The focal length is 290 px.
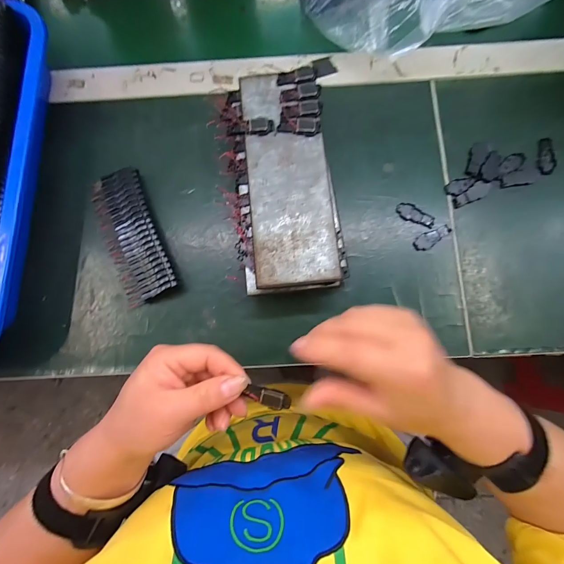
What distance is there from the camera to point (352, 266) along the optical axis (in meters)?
0.290

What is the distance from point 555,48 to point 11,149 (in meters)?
0.572

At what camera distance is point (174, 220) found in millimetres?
299

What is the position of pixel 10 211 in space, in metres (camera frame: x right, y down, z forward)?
(-0.242, -0.063, 0.262)

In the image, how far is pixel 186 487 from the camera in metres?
0.228

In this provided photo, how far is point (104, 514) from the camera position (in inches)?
9.04

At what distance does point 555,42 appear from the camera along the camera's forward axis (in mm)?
326

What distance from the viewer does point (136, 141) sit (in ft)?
1.044

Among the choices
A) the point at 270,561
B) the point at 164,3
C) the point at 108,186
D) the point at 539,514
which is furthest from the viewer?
the point at 164,3

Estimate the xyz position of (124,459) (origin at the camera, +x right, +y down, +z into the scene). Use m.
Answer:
(-0.113, 0.128, 0.211)

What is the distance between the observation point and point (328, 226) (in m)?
0.248

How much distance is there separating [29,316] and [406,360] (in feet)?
1.123

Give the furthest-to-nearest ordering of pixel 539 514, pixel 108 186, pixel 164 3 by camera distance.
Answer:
1. pixel 164 3
2. pixel 108 186
3. pixel 539 514

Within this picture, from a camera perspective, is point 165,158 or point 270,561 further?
point 165,158

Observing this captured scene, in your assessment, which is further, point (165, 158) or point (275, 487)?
point (165, 158)

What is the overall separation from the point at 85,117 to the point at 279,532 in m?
0.435

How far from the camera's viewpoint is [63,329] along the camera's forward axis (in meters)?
0.290

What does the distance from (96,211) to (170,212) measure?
7.8 cm

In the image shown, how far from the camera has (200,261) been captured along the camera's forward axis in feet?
0.959

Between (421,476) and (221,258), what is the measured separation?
0.839ft

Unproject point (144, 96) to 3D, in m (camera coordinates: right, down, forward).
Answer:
(-0.153, -0.207, 0.327)

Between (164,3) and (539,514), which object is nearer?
(539,514)

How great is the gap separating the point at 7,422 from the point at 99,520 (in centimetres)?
127.4
